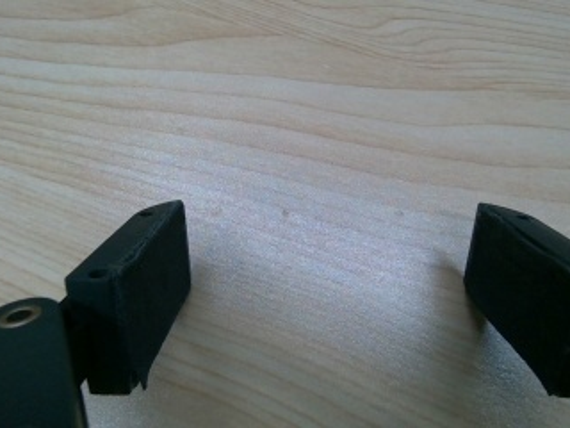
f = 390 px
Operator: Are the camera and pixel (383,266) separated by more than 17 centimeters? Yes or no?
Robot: No
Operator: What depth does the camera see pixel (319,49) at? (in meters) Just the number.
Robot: 0.144
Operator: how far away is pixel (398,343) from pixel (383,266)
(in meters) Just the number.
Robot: 0.020
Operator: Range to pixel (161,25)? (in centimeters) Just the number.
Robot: 15.2
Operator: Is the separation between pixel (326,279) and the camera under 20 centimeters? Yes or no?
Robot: Yes
